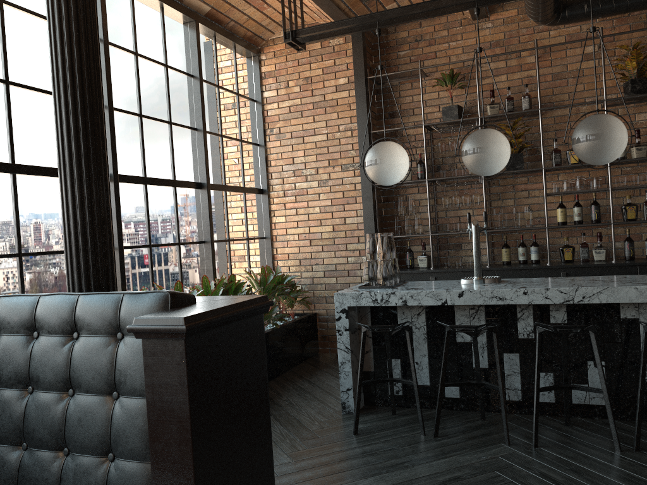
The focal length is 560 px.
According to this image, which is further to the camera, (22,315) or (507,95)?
(507,95)

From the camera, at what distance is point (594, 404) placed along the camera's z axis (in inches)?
145

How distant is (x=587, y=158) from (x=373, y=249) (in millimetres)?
1612

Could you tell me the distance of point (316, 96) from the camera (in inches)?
244

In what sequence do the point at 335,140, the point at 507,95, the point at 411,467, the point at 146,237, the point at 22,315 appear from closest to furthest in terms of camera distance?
the point at 22,315
the point at 411,467
the point at 146,237
the point at 507,95
the point at 335,140

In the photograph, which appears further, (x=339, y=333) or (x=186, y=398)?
(x=339, y=333)

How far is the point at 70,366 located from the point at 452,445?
96.6 inches

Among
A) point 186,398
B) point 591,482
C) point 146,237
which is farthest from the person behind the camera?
point 146,237

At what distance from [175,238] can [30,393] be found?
10.6 feet

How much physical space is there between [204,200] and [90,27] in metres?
3.02

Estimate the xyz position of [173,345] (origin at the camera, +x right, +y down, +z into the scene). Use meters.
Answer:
(-0.39, 0.27, 1.47)

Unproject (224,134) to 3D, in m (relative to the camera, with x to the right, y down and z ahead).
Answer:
(-1.02, -1.12, 5.80)

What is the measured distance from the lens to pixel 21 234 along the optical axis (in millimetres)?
3513

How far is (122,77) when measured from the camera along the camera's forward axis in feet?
14.6

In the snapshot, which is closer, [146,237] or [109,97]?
[109,97]

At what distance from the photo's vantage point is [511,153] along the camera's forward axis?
5536 millimetres

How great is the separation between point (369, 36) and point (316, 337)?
3.41 metres

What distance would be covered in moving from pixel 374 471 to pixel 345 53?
174 inches

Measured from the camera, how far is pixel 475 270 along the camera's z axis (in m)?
4.07

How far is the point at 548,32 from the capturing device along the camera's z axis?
18.5 feet

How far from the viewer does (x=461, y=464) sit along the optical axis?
3.14 meters

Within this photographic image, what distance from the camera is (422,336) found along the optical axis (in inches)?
161

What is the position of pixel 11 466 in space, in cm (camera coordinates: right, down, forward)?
(-98, 70, 176)
